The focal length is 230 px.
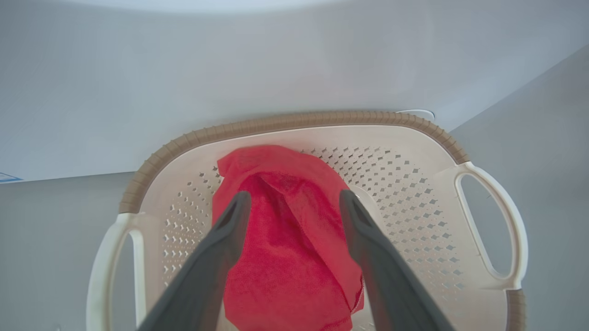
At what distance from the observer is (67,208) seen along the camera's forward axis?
0.27 metres

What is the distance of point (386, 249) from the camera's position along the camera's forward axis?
6.8cm

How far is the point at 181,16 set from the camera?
10.3cm

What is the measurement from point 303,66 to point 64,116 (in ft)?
0.55

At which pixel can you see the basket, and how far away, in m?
(414, 184), 0.233 m

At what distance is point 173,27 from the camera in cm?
10.7

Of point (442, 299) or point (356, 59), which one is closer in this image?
point (356, 59)

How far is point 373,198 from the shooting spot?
283 mm

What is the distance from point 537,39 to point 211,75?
0.23m

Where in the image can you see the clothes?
(285,248)

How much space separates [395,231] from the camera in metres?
0.26

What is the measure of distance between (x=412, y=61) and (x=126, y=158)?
0.28 metres

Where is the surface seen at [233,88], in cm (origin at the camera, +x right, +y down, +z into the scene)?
(-4.1, -4.9, 15.4)

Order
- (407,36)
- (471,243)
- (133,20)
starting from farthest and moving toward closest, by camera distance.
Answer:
1. (471,243)
2. (407,36)
3. (133,20)

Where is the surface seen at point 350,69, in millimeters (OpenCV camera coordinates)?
(40, -62, 155)

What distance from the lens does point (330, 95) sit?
18.1 cm

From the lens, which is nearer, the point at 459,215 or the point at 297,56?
the point at 297,56

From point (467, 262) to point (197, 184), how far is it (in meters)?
0.25

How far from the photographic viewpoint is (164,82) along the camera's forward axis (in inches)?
5.45
